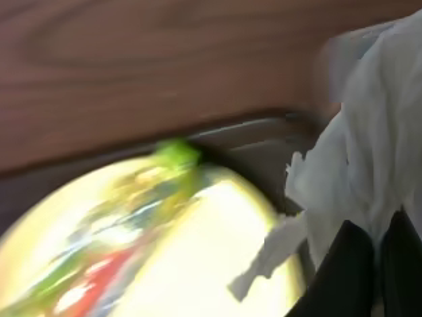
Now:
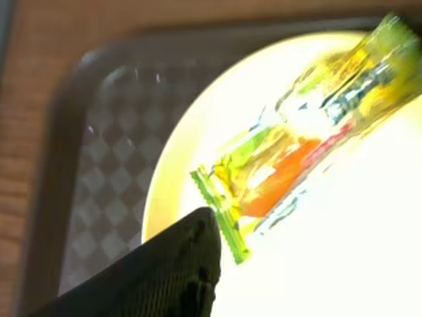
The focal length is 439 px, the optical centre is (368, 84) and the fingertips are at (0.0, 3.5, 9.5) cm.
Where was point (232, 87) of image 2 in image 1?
[35, 225]
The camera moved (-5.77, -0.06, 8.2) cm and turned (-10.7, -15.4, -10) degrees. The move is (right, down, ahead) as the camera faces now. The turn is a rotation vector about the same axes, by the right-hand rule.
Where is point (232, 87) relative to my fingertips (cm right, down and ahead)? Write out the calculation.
In image 1: (35, 225)
Lens distortion: too large to triangulate
Depth ≈ 22.7 cm
Right of the camera = (x − centre x) × depth / focal length = (232 − 368) × 22.7 / 439 = -7.0 cm
Down from the camera = (y − centre y) × depth / focal length = (87 − 84) × 22.7 / 439 = 0.2 cm
Offset = (right, down, depth) − fingertips = (-7.0, 0.2, 22.7) − (0.0, 3.5, 9.5) = (-7.0, -3.3, 13.2) cm
Between the fingers? no
